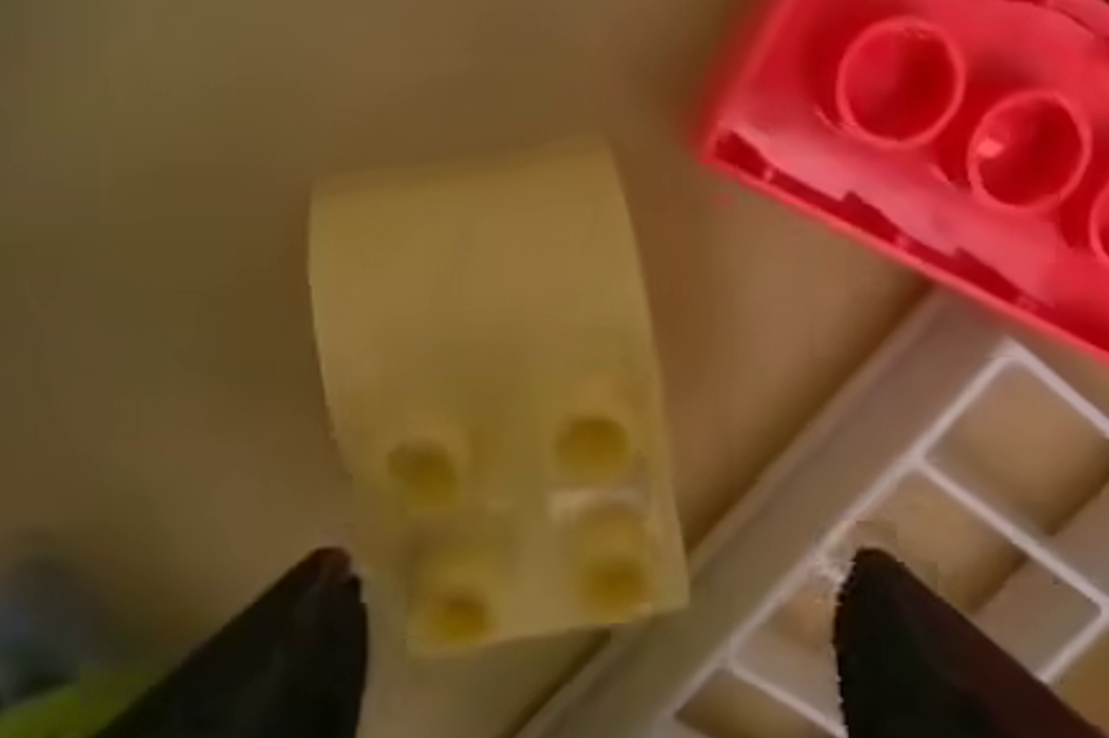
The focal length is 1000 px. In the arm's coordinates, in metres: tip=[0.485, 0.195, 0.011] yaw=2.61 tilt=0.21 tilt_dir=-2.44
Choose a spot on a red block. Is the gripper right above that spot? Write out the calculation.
Red block: at (1020, 123)
Spot straight below the gripper: (590, 557)
Offset right in the picture ≈ 0.047 m
Offset up in the picture ≈ 0.043 m
Picture right, in the arm's axes = (cos(yaw), sin(yaw)) = (cos(2.61), sin(2.61)) = (-0.862, 0.507)
Picture up, in the arm's axes = (-sin(yaw), cos(yaw)) = (-0.507, -0.862)
Move = offset right · picture right + offset up · picture up = 0.047 · (-0.862, 0.507) + 0.043 · (-0.507, -0.862) = (-0.062, -0.013) m
Goal = tip + move = (0.485, 0.195) + (-0.062, -0.013) = (0.423, 0.182) m
Distance to move = √((-0.062)² + (-0.013)²) = 0.063 m
Lined up (within 0.02 m)? 0.063 ≥ 0.02, so no
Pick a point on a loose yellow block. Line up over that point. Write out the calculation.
Loose yellow block: at (486, 389)
Spot straight below the gripper: (590, 557)
Offset right in the picture ≈ -0.010 m
Offset up in the picture ≈ 0.019 m
Picture right, in the arm's axes = (cos(yaw), sin(yaw)) = (cos(2.61), sin(2.61)) = (-0.862, 0.507)
Picture up, in the arm's axes = (-sin(yaw), cos(yaw)) = (-0.507, -0.862)
Move = offset right · picture right + offset up · picture up = -0.010 · (-0.862, 0.507) + 0.019 · (-0.507, -0.862) = (-0.001, -0.021) m
Goal = tip + move = (0.485, 0.195) + (-0.001, -0.021) = (0.484, 0.174) m
Distance to move = √((-0.001)² + (-0.021)²) = 0.021 m
Lined up before the move (within 0.02 m)? 0.021 ≥ 0.02, so no
